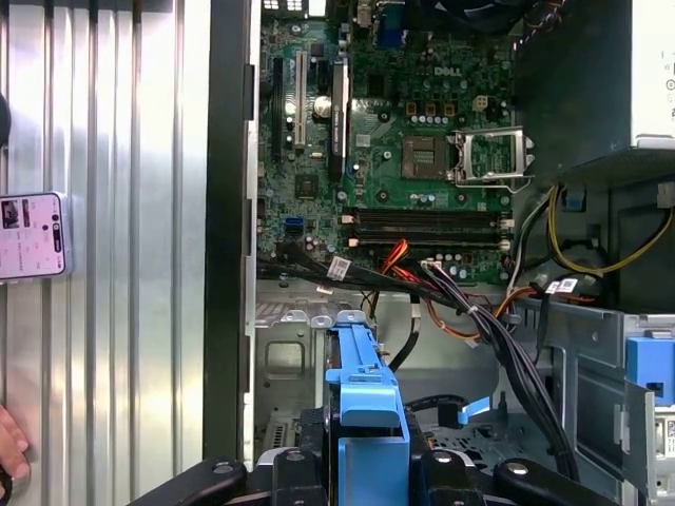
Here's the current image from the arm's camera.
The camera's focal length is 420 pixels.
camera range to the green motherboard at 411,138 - 0.394 metres
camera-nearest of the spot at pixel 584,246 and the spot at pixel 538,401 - The spot at pixel 538,401
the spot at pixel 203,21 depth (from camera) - 0.395 metres
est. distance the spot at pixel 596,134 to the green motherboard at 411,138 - 0.153 metres
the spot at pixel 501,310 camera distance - 0.378 metres
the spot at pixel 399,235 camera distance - 0.384 metres
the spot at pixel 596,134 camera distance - 0.294 metres
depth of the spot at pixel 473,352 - 0.414 metres
